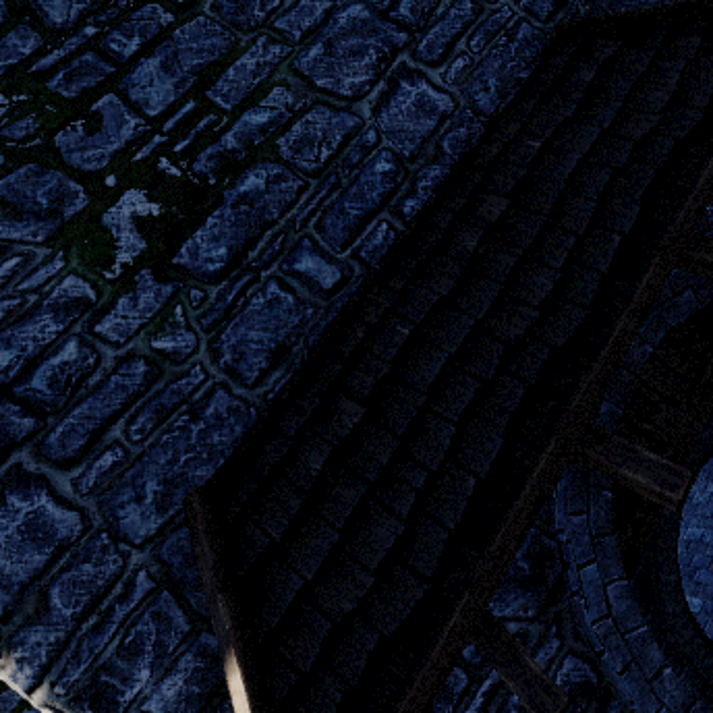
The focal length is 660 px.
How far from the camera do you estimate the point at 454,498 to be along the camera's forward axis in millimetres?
3412

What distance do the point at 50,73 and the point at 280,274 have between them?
202 cm

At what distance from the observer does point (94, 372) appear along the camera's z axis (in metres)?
3.86

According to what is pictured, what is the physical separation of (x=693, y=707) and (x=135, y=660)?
9.93 ft

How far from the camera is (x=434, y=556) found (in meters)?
3.32

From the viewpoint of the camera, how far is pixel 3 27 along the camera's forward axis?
161 inches

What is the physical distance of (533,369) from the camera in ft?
11.8

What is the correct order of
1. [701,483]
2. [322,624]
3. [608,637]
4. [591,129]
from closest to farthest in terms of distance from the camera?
[322,624] < [608,637] < [591,129] < [701,483]

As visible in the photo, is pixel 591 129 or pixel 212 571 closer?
pixel 212 571

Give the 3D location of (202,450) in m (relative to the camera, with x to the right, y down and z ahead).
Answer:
(-0.88, 0.51, 3.89)

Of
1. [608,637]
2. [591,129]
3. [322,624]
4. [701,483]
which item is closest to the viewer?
[322,624]

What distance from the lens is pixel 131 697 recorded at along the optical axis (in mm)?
3689

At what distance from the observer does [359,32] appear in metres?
4.52

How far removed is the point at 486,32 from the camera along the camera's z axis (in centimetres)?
469

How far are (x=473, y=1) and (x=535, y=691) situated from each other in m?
4.43

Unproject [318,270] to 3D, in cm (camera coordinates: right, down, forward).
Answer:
(-24, -56, 417)

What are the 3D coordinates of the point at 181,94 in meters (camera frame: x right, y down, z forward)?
(-1.17, -1.76, 4.22)

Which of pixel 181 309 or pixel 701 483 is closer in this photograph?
pixel 181 309

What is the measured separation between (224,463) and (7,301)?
1.57m

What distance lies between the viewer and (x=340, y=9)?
178 inches

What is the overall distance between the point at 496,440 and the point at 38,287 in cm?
274

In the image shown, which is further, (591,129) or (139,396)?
(591,129)

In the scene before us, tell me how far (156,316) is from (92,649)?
1.76 meters
